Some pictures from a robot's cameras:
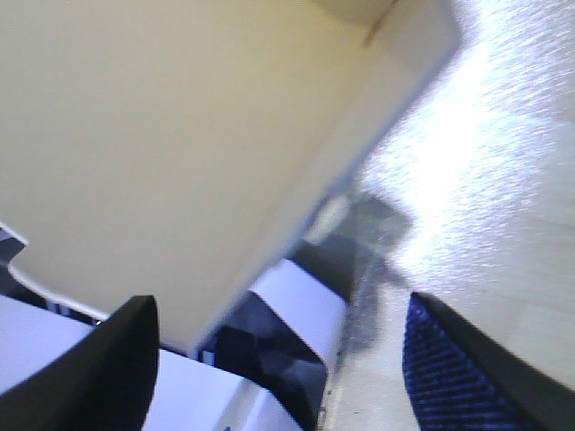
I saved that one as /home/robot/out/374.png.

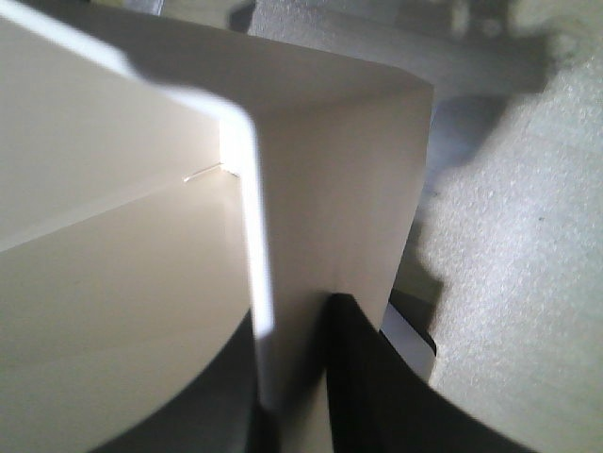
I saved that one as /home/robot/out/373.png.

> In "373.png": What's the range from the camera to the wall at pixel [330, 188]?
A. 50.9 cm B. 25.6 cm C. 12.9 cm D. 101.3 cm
C.
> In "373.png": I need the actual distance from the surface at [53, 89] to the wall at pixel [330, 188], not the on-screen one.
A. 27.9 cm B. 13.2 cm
A.
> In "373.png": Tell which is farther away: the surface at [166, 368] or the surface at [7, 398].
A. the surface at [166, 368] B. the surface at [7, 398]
A.
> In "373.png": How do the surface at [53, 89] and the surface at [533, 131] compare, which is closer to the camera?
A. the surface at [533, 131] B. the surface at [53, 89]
B.
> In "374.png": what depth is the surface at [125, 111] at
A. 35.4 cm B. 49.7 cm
A.
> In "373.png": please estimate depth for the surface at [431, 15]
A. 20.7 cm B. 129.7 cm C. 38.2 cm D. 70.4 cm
D.
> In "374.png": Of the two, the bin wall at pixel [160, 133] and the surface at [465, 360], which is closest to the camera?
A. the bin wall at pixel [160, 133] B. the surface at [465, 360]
B.
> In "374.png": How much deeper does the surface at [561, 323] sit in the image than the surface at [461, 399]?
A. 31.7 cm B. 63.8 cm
B.
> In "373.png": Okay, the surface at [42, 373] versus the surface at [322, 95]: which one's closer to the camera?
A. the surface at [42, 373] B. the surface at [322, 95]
B.
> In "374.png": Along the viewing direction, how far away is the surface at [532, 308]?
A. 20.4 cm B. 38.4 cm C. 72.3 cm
C.
